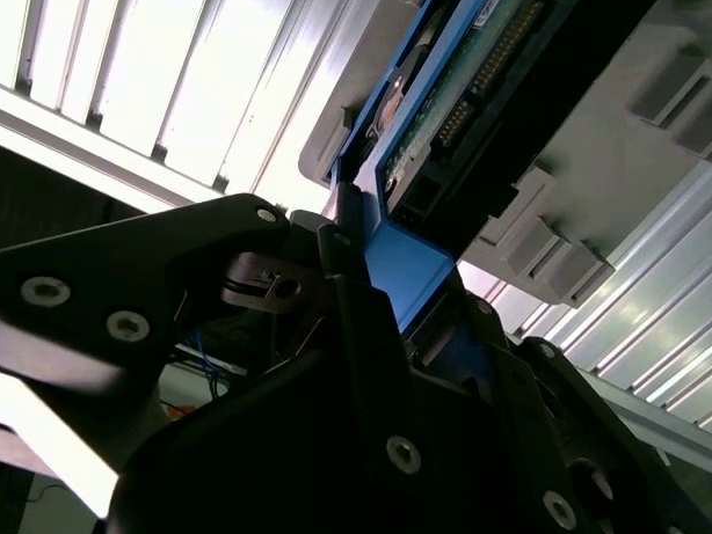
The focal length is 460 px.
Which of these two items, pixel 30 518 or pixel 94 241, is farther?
pixel 30 518

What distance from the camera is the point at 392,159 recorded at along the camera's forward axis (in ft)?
0.481

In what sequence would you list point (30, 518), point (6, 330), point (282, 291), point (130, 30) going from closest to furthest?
point (6, 330)
point (282, 291)
point (130, 30)
point (30, 518)

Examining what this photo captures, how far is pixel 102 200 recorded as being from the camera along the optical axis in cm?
115.9

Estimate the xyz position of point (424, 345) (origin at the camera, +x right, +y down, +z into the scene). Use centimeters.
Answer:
(2.0, 2.3, 13.2)

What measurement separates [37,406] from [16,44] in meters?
0.266

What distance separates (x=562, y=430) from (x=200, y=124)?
24.6 centimetres

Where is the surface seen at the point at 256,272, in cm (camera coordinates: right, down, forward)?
(-2.3, 0.1, 10.4)

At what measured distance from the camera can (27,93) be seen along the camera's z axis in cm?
25.8

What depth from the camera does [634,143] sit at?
26.7 centimetres

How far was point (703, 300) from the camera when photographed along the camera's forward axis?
330 mm

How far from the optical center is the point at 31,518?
1.654 m

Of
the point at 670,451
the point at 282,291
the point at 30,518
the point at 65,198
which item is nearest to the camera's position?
the point at 282,291

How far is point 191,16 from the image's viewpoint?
0.238 meters

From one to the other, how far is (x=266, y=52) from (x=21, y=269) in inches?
8.41

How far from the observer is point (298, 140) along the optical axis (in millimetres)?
272

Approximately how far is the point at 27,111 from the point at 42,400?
26.8 cm

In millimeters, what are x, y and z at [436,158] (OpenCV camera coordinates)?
(21, -28, 119)

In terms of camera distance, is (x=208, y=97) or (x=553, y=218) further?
(x=553, y=218)

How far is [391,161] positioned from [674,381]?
356mm

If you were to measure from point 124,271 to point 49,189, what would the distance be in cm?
131.9

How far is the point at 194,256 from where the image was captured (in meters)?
0.089

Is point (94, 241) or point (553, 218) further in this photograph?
point (553, 218)
